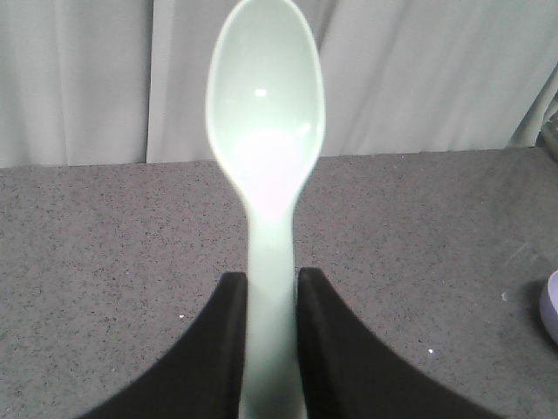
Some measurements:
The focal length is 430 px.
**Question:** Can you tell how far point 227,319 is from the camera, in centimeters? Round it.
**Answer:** 9 cm.

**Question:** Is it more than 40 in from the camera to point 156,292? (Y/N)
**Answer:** N.

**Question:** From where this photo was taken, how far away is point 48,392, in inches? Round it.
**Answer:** 16 in.

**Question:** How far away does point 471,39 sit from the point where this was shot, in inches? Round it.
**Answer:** 26 in.

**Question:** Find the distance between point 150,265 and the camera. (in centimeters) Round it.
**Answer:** 52 cm.

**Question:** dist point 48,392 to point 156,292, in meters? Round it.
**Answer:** 0.14 m.

